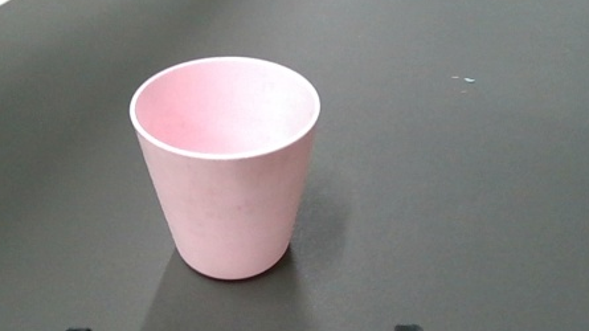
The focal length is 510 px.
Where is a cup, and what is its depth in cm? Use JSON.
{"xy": [224, 123], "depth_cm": 24.7}
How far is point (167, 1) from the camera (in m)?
0.501
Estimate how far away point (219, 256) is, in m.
0.225
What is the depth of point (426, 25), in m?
0.465
